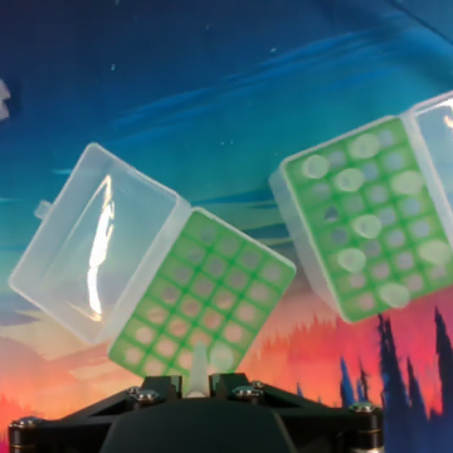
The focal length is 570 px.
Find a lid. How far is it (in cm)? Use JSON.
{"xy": [116, 215], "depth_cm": 52.8}
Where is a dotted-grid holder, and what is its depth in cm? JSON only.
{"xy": [223, 278], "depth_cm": 39.6}
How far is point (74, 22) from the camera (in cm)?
51.9
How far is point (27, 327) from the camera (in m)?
0.53
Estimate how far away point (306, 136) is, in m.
0.52
